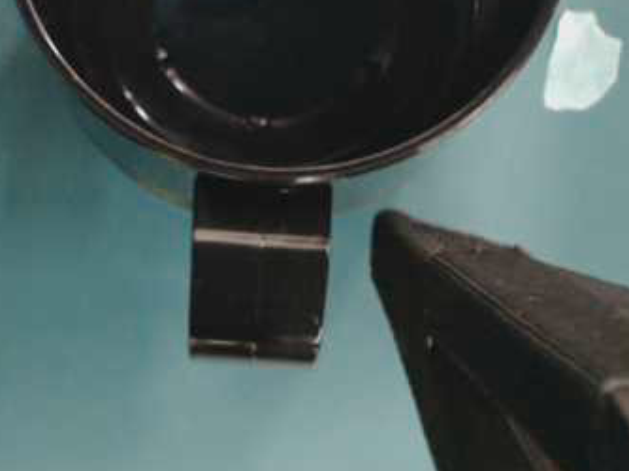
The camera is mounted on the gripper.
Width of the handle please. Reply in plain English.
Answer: That'd be about 1.7 cm.
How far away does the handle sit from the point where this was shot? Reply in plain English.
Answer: The camera is 14.5 cm from the handle.
